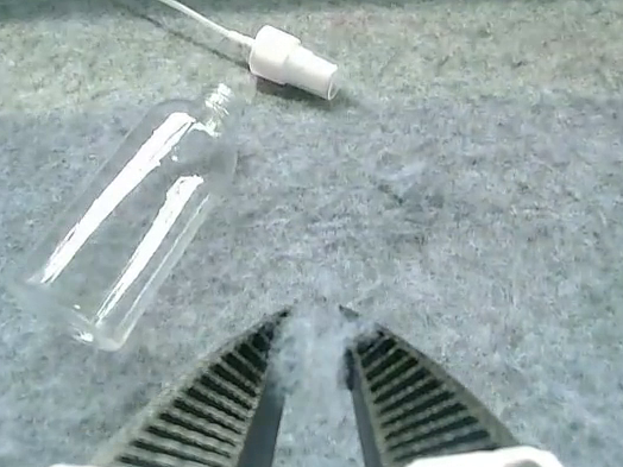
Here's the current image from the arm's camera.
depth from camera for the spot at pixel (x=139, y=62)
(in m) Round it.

0.28 m.

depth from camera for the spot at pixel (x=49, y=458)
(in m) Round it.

0.18 m.

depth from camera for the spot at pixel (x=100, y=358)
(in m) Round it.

0.20 m.

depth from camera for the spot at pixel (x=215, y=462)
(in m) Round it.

0.09 m.

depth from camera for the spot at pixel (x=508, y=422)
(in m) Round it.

0.19 m.

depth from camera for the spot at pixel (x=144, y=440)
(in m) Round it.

0.09 m.

